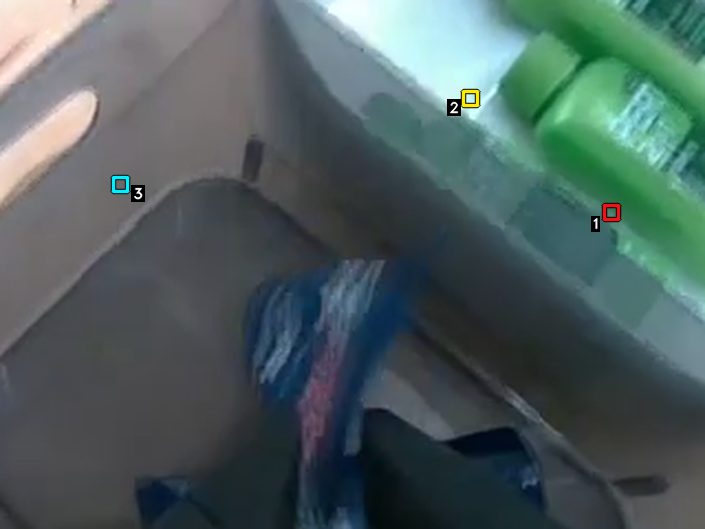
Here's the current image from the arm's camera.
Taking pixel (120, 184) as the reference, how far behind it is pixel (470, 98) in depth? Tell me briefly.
0.053 m, approximately.
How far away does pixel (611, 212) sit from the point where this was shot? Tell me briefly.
0.234 m.
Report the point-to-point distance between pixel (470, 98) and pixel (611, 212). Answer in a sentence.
I'd say 0.059 m.
